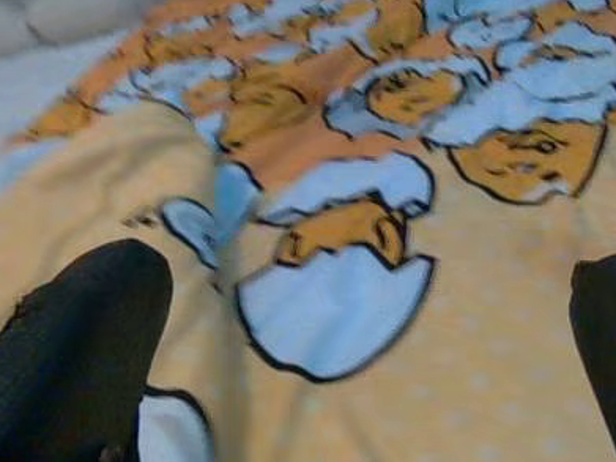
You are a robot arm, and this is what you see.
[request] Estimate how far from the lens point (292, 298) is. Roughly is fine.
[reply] Approximately 43 cm
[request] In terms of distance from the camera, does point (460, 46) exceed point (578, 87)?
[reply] Yes
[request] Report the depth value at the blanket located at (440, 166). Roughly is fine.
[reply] Approximately 52 cm
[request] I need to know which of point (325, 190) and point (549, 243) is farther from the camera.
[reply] Point (325, 190)
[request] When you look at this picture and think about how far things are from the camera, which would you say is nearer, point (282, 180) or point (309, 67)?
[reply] Point (282, 180)
